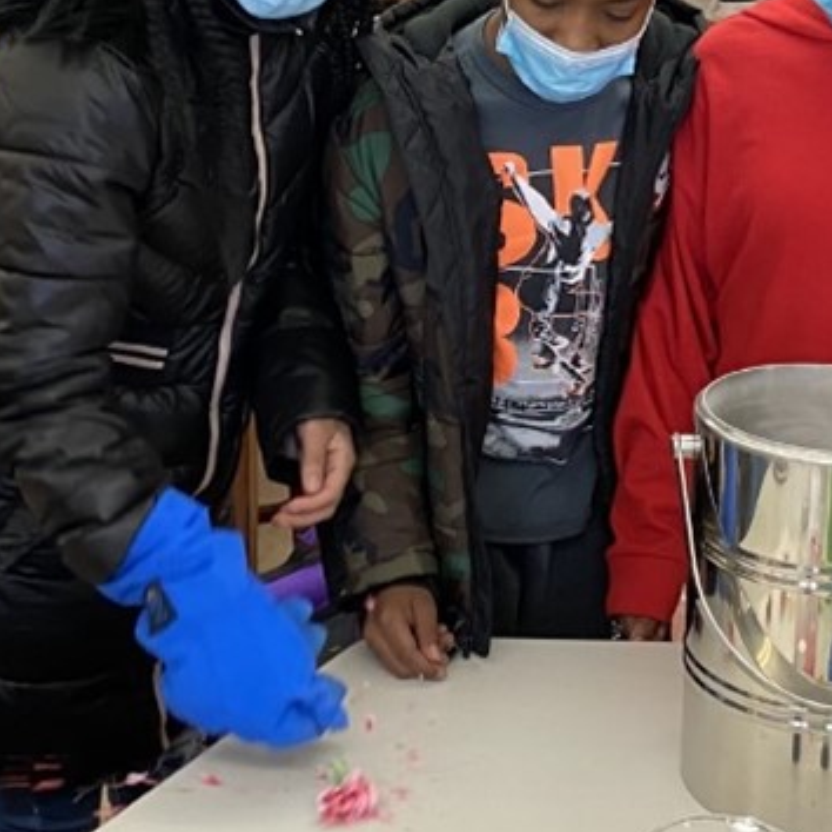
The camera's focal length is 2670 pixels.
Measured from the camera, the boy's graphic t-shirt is 1.98 m away.
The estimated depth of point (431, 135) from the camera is 1.88 m.
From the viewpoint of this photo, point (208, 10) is 1.86 m away.
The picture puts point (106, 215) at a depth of 1.78 m.
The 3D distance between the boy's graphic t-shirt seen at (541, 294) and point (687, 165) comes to 0.15 m.
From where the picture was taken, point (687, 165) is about 2.00 m away.
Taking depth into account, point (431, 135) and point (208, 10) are 0.18 m apart.
